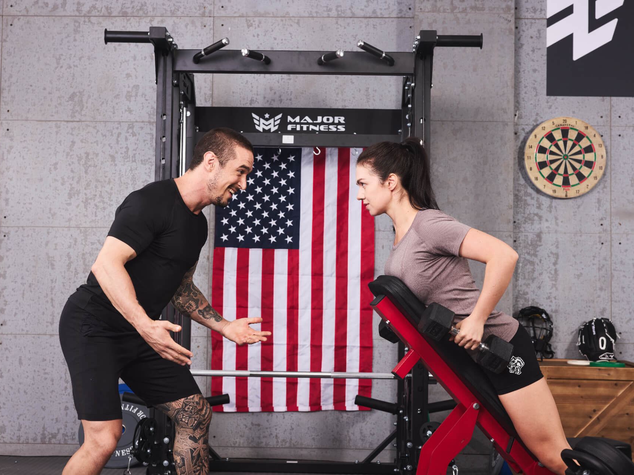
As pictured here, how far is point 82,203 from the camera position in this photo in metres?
3.46

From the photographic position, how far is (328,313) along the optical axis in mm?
3417

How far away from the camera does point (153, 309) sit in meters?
1.93

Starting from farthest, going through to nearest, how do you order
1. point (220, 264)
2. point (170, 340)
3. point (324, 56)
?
1. point (220, 264)
2. point (324, 56)
3. point (170, 340)

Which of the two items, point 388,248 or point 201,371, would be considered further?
point 388,248

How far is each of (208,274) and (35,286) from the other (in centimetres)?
125

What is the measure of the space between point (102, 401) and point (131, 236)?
2.03 feet

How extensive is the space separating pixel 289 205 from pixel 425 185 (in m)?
1.70

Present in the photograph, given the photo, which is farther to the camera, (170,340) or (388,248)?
(388,248)

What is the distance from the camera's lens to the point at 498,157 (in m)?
3.44

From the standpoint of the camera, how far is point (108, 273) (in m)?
1.62

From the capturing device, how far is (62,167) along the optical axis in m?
3.48

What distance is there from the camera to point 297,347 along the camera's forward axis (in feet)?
11.2

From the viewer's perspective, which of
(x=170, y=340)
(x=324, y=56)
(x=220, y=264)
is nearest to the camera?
(x=170, y=340)

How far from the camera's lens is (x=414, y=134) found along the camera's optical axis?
274cm

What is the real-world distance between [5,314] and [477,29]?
3929mm

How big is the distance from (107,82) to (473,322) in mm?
3163

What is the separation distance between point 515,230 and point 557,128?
2.64ft

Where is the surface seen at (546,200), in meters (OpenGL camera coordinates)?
(1.67, 0.27, -3.56)

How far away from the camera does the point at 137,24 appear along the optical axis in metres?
3.57

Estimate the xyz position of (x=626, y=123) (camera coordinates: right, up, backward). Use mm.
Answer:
(2274, 840, -3601)

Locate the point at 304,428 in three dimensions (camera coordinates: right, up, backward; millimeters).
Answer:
(-92, -1360, -3421)
